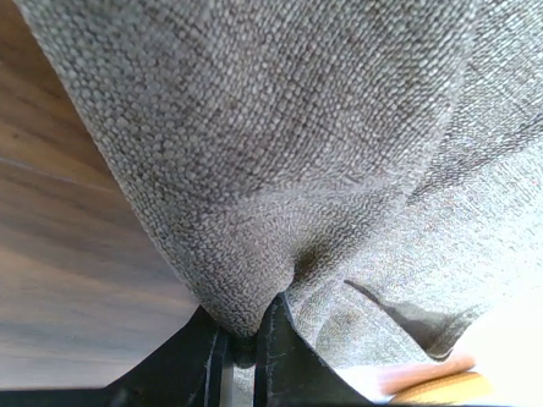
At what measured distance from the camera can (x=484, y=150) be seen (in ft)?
0.372

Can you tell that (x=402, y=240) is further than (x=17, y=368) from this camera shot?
No

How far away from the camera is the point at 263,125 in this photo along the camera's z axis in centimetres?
8.1

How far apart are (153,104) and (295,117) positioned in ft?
0.077

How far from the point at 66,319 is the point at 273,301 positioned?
7.3 cm

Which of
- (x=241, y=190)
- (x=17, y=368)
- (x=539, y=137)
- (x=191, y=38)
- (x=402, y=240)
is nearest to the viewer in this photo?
(x=191, y=38)

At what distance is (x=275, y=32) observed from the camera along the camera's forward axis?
0.071 m

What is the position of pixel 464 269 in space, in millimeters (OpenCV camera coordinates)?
(71, 24, 174)

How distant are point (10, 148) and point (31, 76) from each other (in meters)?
0.018

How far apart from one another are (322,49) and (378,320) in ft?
0.483

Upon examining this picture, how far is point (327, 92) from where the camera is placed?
3.18 inches

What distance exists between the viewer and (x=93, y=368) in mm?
203

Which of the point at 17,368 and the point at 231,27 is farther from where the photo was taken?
the point at 17,368

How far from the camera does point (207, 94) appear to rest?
0.074 metres

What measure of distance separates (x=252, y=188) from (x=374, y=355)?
0.167 metres

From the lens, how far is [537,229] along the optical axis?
16.2 centimetres

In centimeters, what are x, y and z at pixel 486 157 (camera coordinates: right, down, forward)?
(5.2, -1.1, 11.6)

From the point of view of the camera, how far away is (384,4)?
0.232ft

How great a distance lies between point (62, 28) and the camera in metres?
0.062

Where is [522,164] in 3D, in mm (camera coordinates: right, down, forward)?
(65, -10, 123)

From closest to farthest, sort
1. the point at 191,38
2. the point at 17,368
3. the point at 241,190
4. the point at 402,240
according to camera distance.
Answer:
the point at 191,38 → the point at 241,190 → the point at 402,240 → the point at 17,368

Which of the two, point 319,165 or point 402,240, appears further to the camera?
point 402,240

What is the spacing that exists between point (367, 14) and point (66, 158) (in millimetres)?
58
